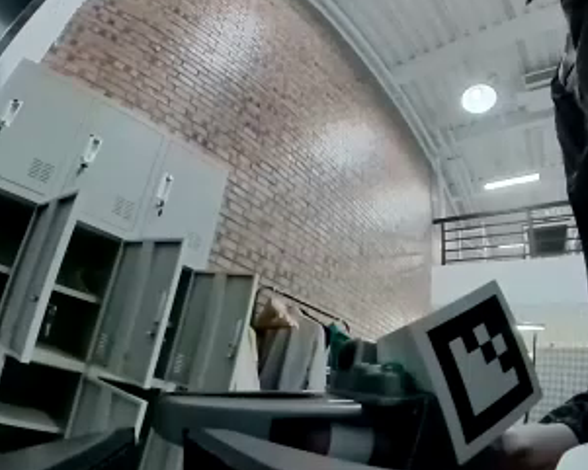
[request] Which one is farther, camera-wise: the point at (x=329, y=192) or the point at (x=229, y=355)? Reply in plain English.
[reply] That would be the point at (x=329, y=192).
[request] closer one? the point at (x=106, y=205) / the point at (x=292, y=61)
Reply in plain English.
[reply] It looks like the point at (x=106, y=205) is nearer.
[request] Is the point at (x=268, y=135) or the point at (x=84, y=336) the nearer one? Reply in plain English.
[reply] The point at (x=84, y=336) is in front.
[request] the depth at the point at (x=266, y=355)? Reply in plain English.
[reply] Its depth is about 1.51 m.
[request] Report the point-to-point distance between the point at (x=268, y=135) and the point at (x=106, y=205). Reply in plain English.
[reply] ~1.48 m
